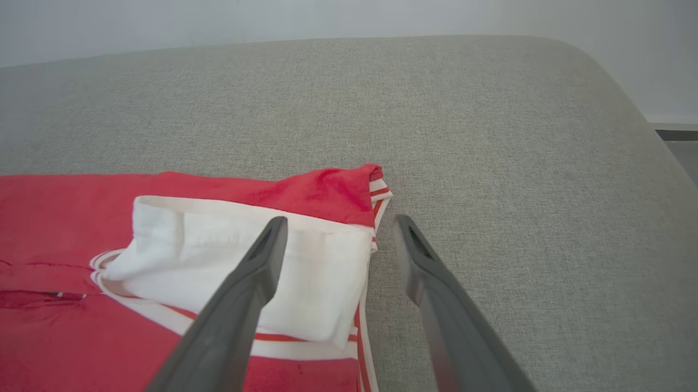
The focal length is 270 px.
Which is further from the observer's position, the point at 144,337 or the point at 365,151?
the point at 365,151

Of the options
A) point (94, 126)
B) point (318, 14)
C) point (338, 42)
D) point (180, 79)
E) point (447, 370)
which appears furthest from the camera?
point (318, 14)

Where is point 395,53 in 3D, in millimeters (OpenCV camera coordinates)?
(54, -187, 306)

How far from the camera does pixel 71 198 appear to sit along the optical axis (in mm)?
203

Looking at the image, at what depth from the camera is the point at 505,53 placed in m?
0.31

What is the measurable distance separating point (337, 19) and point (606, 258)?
0.52m

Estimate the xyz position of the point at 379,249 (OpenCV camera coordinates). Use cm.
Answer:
(2.0, 2.3, 17.8)

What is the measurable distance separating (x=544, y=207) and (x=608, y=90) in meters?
0.20

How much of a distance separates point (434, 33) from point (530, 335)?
0.53 metres

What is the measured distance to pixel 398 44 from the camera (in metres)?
0.32

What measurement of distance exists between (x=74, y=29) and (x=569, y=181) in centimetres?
83.6

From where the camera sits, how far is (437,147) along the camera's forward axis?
0.722 feet

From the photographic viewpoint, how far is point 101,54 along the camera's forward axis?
52.7 cm

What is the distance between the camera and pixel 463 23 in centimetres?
46.9

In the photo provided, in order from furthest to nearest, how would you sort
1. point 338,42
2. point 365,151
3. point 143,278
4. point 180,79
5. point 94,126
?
point 338,42 → point 180,79 → point 94,126 → point 365,151 → point 143,278

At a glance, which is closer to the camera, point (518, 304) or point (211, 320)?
point (211, 320)

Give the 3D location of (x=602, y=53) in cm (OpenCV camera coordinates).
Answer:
(49.4, -31.4, 49.0)

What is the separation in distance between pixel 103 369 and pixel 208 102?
23.4 centimetres

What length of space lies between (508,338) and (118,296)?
0.763 feet

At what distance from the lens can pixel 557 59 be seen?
0.30 meters

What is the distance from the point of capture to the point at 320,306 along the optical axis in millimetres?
141

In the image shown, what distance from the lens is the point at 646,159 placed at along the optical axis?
21.7 centimetres
